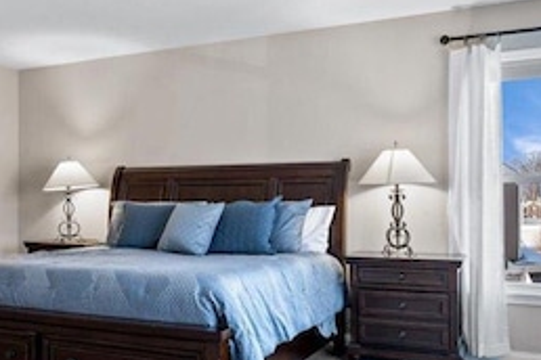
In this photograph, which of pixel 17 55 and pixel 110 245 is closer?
pixel 110 245

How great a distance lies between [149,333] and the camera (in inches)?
116

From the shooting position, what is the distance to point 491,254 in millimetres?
4523

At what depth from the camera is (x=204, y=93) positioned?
18.2 ft

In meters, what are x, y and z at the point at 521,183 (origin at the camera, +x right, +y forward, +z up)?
(1.68, 4.84, -0.03)

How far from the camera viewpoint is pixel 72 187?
5644mm

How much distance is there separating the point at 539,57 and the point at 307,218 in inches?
72.8

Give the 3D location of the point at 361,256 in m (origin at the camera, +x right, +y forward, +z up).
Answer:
(0.58, 4.49, -0.52)

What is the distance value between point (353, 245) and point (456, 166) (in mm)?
945

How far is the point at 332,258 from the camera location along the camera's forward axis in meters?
4.70

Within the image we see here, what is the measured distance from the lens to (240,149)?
5413 mm

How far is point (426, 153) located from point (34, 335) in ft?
9.95

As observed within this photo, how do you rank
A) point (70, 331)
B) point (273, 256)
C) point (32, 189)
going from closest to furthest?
point (70, 331) < point (273, 256) < point (32, 189)

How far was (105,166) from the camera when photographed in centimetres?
589

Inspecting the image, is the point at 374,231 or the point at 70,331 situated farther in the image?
the point at 374,231

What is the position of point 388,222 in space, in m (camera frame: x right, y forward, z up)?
(0.83, 4.98, -0.32)

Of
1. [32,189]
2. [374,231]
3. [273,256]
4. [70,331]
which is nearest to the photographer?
[70,331]

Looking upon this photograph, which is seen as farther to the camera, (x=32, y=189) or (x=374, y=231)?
(x=32, y=189)

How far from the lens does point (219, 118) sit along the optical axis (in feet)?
18.0

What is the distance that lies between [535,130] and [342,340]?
1.95m

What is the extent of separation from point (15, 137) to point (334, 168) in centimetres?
329

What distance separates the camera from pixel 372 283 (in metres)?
4.43

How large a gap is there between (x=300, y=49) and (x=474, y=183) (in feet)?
5.45
